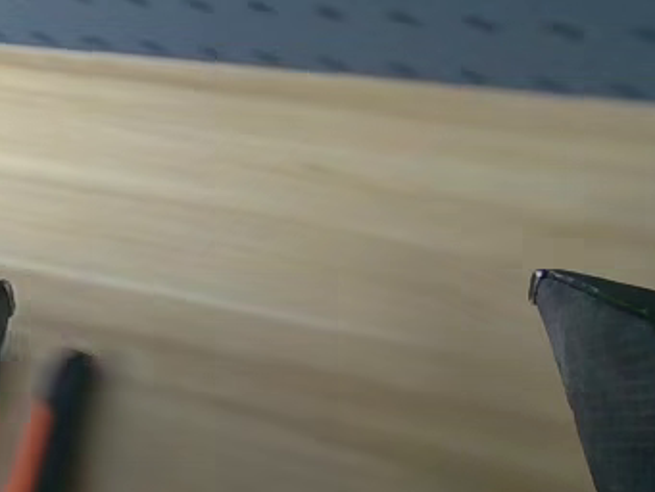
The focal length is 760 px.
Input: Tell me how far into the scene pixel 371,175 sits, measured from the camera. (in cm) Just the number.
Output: 25.0
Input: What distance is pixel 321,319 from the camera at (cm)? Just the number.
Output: 22.3
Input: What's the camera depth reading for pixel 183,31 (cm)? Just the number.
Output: 27.2
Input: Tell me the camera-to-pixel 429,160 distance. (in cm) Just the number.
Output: 25.3
